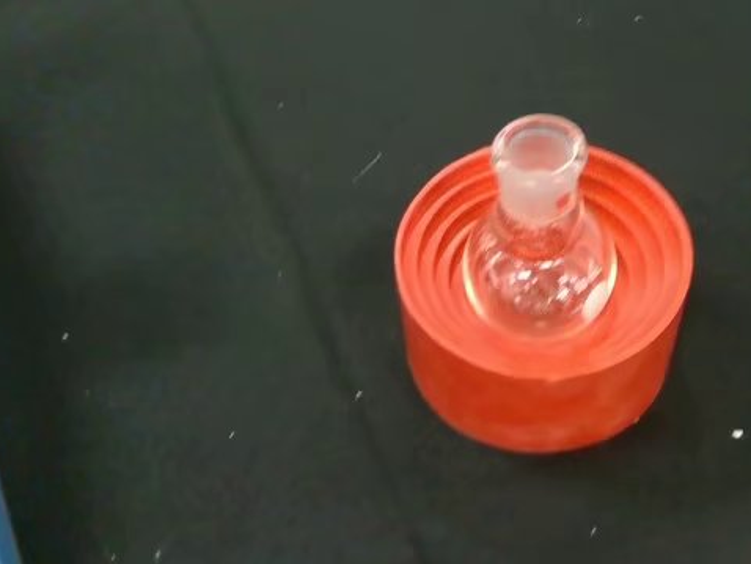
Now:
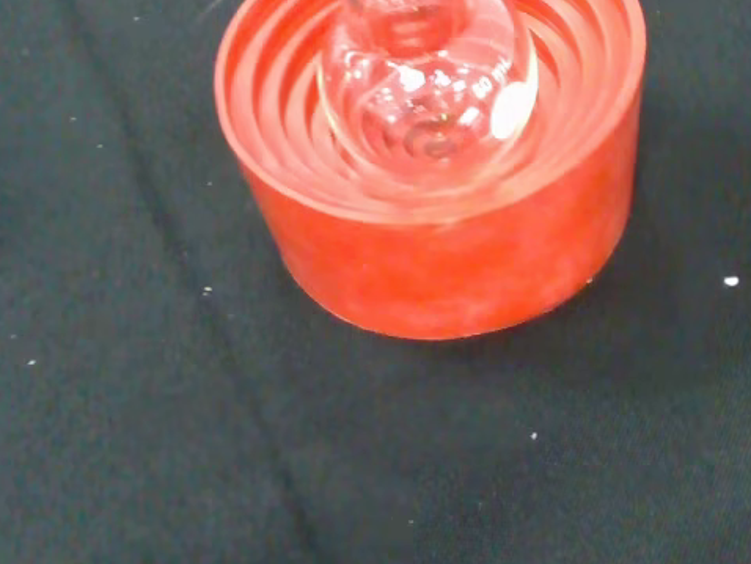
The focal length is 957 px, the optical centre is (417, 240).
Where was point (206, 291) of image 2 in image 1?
[358, 395]
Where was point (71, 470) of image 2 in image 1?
[262, 518]
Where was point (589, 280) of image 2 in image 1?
[636, 420]
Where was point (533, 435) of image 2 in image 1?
[593, 530]
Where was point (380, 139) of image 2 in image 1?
[505, 310]
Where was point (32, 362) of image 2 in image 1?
[231, 434]
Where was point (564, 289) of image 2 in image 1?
[619, 426]
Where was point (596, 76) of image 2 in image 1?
[656, 281]
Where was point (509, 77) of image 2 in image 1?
[598, 279]
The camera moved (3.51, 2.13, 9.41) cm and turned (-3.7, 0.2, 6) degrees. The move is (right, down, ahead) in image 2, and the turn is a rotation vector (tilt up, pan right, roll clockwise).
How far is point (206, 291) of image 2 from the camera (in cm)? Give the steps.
In image 1: (358, 395)
Lens distortion: small
With the camera's turn undone = (358, 395) rotated by (3.7, -0.2, -6) degrees = (368, 338)
Parallax in x = 368 - 206 = 162 px
Pixels from centre = 368 - 417 = -49 px
Depth = (focal length * move right - pixels from centre * move ahead) / parallax = (957 * 3.51 - (-49) * 9.41) / 162 = (3359.07 - (-461.09)) / 162 = 3820.16 / 162 = 23.6 cm
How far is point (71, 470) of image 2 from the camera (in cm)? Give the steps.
In image 1: (262, 518)
Lens distortion: small
With the camera's turn undone = (262, 518) rotated by (3.7, -0.2, -6) degrees = (287, 467)
Parallax in x = 287 - 71 = 216 px
Pixels from centre = 287 - 417 = -130 px
Depth = (focal length * move right - pixels from centre * move ahead) / parallax = (957 * 3.51 - (-130) * 9.41) / 216 = (3359.07 - (-1223.3)) / 216 = 4582.37 / 216 = 21.2 cm
